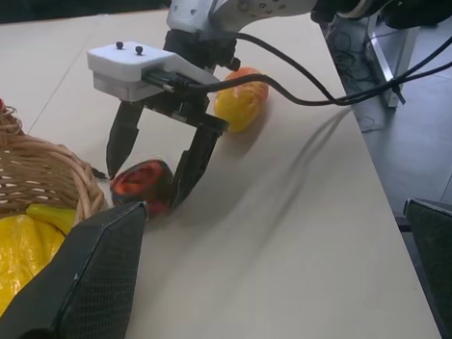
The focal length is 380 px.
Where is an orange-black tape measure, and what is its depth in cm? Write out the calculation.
Position in the image: (146, 181)
Endpoints: (110, 188), (172, 188)
Size in the image = 172 − 110 = 62 px
True size ≈ 5.2 cm
Distance = focal length × true size ÷ size in the image = 380 × 5.2 ÷ 62 = 31.9 cm
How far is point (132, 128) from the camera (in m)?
0.321
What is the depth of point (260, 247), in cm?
30.5
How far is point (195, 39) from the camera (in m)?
0.288
